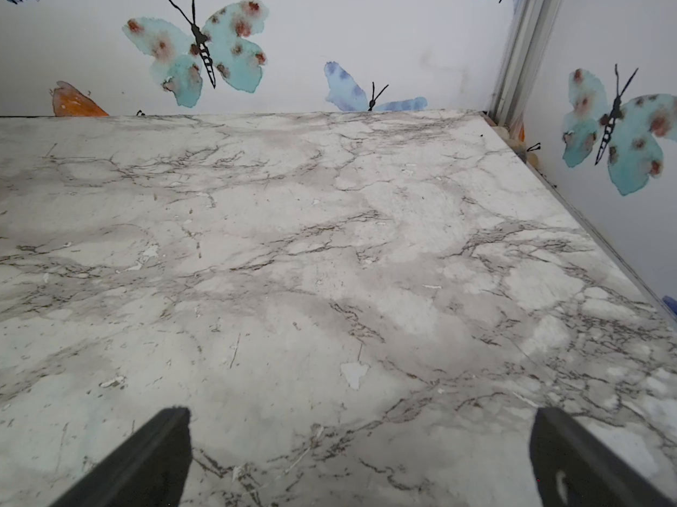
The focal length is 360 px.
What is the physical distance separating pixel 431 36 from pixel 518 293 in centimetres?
32.1

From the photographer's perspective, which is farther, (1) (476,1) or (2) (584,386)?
(1) (476,1)

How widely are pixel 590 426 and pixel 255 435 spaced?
0.173 meters

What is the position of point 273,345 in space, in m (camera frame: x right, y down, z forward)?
(-0.037, 0.049, 0.217)

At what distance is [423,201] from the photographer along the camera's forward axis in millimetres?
319

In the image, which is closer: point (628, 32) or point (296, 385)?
point (296, 385)

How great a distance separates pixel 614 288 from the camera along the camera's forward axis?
26.0cm

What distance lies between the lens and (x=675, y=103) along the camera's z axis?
28.1 centimetres

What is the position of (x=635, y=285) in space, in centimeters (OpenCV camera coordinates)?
(22.0, 2.2, 26.4)

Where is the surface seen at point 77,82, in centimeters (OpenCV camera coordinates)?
(-29.3, -18.0, 40.6)

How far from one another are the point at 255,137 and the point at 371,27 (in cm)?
18.4

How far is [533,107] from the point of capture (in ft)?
1.399

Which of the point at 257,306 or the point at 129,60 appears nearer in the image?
the point at 257,306

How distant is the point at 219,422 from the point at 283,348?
0.047m

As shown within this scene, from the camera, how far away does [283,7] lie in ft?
1.257

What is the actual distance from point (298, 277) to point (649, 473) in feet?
0.691

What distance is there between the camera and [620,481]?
0.228 feet

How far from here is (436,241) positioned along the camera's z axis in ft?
0.932

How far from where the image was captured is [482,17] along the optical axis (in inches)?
16.42

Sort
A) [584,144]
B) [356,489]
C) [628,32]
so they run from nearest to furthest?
[356,489]
[628,32]
[584,144]

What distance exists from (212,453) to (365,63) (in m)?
0.403

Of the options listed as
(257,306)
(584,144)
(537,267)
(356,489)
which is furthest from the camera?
(584,144)

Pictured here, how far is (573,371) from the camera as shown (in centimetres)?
21.4
